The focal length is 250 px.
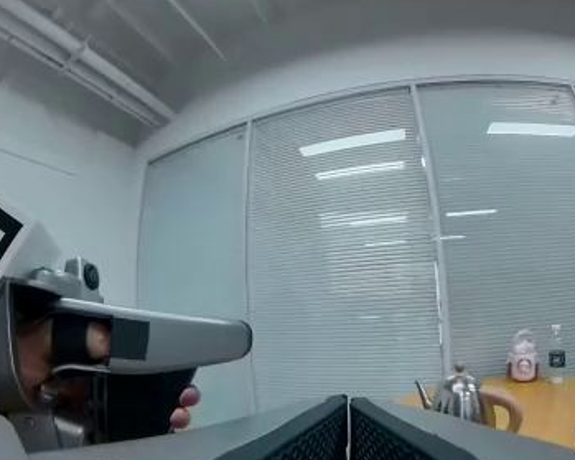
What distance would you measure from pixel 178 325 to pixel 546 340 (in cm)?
143.7

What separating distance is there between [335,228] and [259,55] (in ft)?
5.332

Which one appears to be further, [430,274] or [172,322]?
[430,274]

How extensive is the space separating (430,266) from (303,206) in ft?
2.431

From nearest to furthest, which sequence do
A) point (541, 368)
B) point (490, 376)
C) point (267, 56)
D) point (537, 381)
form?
point (537, 381), point (541, 368), point (490, 376), point (267, 56)

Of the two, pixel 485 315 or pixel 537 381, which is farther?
pixel 485 315

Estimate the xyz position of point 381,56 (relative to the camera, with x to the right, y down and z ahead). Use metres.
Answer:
(0.555, -1.178, 1.451)

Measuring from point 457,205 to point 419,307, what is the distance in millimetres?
547

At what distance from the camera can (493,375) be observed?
0.767m

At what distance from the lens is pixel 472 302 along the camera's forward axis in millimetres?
906

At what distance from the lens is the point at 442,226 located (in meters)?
1.054

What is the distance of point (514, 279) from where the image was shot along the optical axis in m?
0.837

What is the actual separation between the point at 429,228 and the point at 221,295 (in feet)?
4.014

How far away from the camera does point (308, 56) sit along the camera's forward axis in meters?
1.691

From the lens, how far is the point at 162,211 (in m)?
1.893

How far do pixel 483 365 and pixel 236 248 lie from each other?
147.4 cm

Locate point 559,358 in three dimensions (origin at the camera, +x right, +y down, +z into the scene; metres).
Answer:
(0.950, 0.433, 0.473)

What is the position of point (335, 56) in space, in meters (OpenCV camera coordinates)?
(0.275, -1.222, 1.596)

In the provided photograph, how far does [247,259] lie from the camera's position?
1.460 m

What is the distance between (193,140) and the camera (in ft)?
6.206

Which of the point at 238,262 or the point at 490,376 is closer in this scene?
the point at 490,376

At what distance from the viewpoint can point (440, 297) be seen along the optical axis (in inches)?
38.43

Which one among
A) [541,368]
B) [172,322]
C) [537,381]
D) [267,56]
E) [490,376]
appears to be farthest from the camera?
[267,56]
